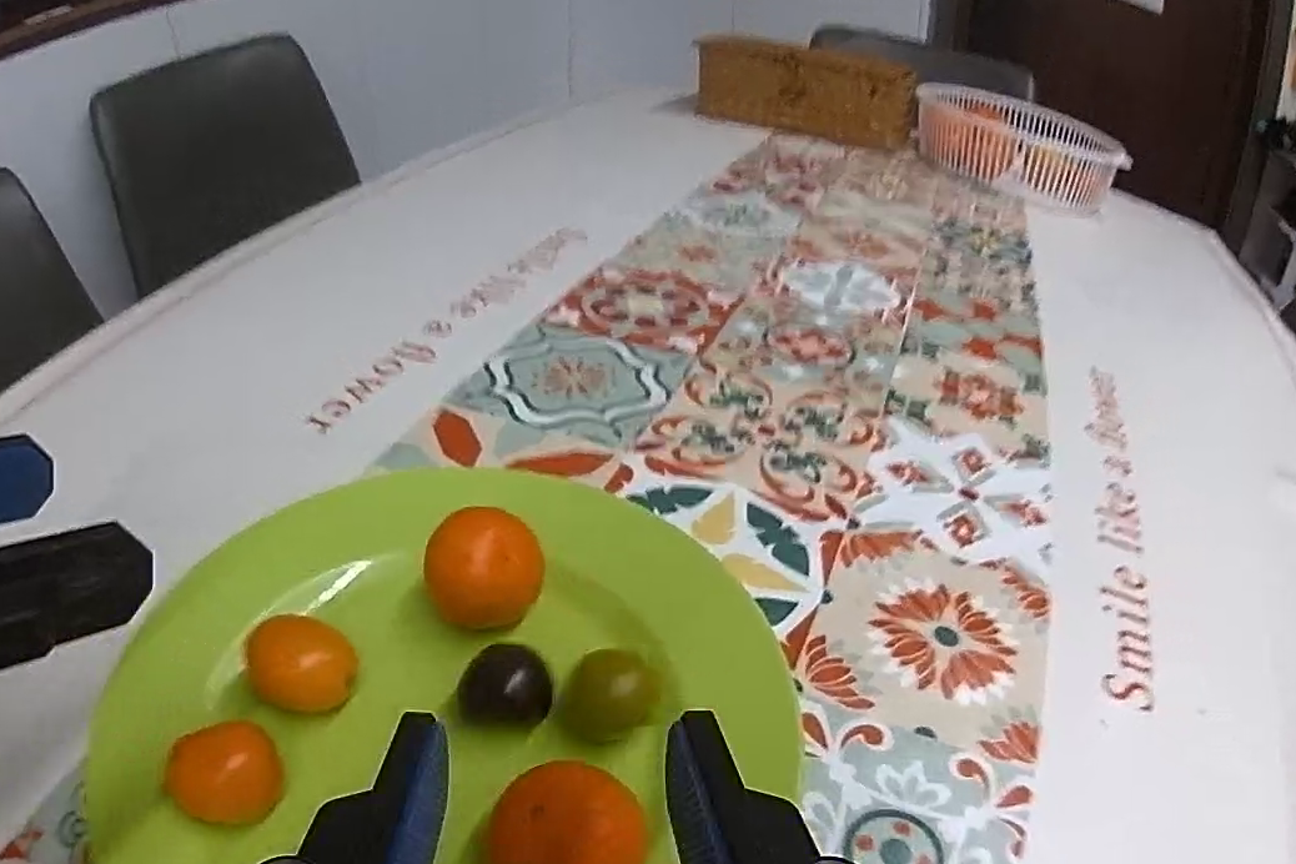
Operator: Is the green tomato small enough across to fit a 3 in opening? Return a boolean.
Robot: true
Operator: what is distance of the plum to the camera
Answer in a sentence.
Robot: It's 8.6 in away.
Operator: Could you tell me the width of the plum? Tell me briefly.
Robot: Somewhere near 1.1 in.
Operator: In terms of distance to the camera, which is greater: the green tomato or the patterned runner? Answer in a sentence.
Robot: The patterned runner sits farther back.
